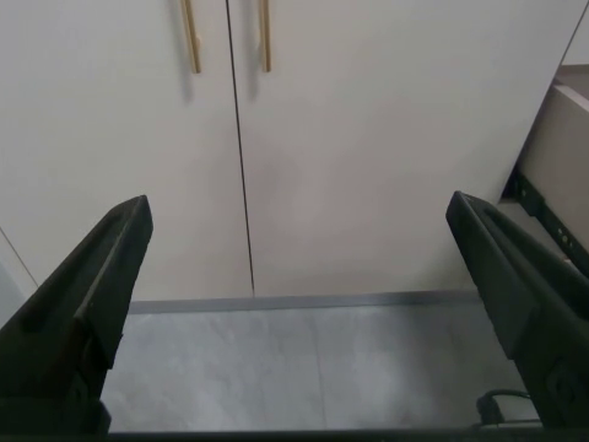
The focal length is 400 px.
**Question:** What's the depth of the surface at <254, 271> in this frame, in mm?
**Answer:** Looks like 746 millimeters.

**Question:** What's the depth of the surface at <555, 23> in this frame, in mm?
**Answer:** Looks like 491 millimeters.

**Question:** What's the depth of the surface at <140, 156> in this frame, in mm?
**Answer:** Looks like 556 millimeters.

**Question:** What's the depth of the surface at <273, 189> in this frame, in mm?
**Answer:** Looks like 621 millimeters.

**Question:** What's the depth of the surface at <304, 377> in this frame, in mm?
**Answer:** Looks like 800 millimeters.

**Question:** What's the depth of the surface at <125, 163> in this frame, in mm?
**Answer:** Looks like 562 millimeters.

